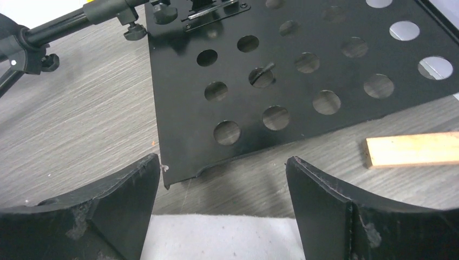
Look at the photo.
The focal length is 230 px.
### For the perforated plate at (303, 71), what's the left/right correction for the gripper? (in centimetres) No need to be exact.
Right: 8 cm

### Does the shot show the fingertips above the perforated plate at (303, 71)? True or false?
False

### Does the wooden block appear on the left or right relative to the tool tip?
Right

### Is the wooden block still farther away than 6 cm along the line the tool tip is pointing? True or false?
False

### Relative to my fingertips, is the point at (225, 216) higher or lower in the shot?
Lower

